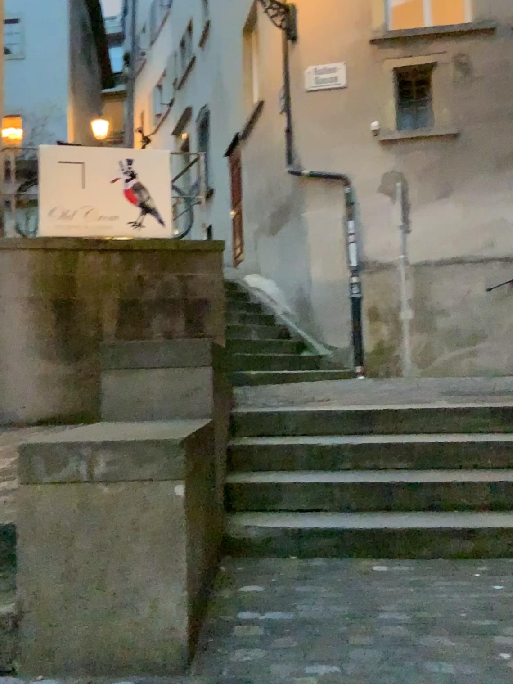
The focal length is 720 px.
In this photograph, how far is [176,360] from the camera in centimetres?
311

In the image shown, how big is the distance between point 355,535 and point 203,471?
944 millimetres

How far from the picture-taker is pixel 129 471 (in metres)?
2.09

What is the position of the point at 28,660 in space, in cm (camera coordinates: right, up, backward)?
(-65, -90, -205)

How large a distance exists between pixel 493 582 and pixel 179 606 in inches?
52.6

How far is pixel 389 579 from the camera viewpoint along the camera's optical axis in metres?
2.86

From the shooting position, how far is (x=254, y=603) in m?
2.63

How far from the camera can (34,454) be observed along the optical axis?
6.99 feet

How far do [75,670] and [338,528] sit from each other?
157cm

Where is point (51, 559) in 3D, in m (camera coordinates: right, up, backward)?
(-0.59, -0.63, -2.09)

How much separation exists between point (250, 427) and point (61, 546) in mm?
2266

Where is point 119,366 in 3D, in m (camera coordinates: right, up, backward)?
(-0.60, -0.11, -3.14)

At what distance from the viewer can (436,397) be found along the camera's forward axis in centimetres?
431

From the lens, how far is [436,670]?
2018 millimetres

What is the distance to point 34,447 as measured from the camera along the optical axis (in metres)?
2.15

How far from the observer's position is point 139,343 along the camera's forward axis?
320cm
